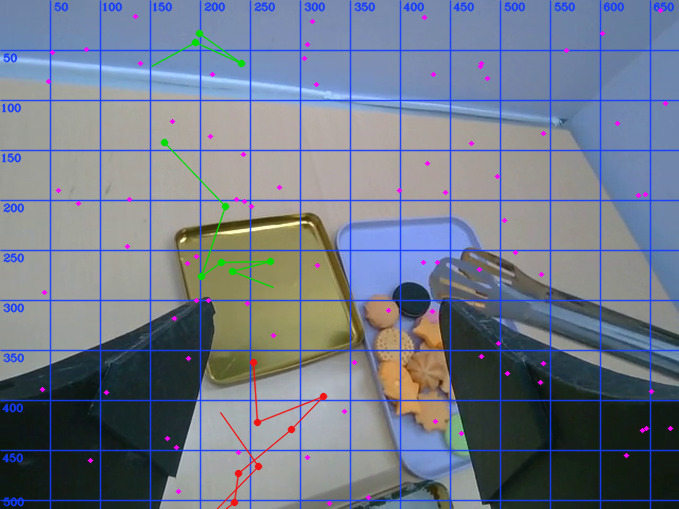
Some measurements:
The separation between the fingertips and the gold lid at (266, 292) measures 0.319 m.
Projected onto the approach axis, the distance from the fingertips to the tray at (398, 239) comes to 0.292 m.
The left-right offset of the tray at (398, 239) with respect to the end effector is 0.082 m to the right.
